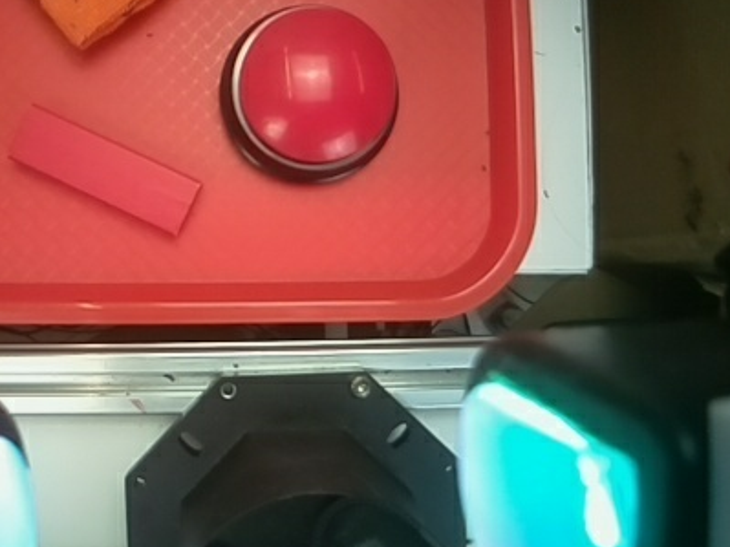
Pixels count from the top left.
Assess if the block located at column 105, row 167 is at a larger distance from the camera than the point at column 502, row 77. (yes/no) no
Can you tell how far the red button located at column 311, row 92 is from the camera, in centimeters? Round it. Roughly 25cm from the viewpoint.
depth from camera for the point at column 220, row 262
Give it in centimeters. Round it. 27cm from the camera.
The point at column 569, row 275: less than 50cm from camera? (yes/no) yes
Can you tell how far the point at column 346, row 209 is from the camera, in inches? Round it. Roughly 11in from the viewpoint.
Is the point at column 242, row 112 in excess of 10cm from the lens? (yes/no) yes
